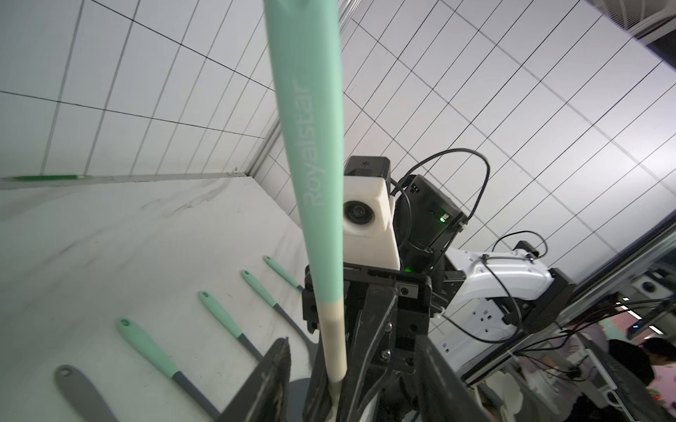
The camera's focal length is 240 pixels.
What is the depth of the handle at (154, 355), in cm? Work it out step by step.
Actual span ≈ 10.7 cm
Endpoints: (118, 320), (174, 374)
Span in the image = √((174 - 118)² + (374 - 320)²) = 78 px
Depth = focal length · actual span / span in the image = 240 · 10.7 / 78 = 32.9 cm
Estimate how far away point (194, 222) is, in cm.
55.0
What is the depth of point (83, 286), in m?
0.340
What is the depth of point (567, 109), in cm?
59.4
